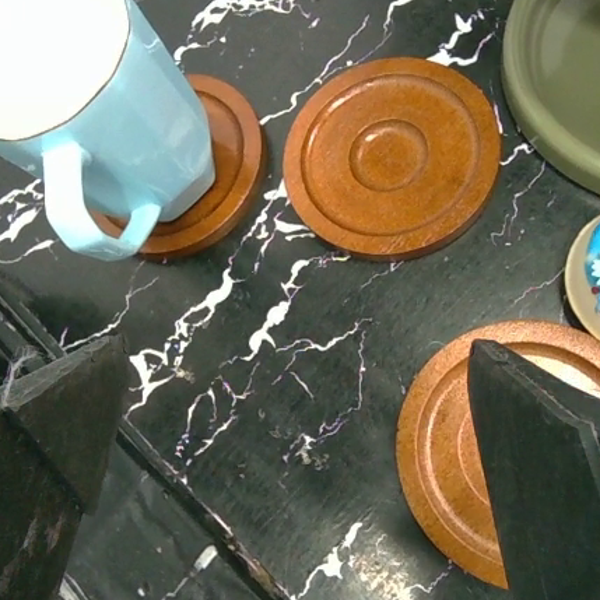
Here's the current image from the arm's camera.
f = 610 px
Prompt: If the gripper slid straight sideways into the mug, which side of the mug, as the camera sees it, would take the hit, right or left?
[a] left
[b] right
Response: b

Prompt: In a right-to-left scan of the image, is the mug met after or before the midpoint?
[a] after
[b] before
Response: a

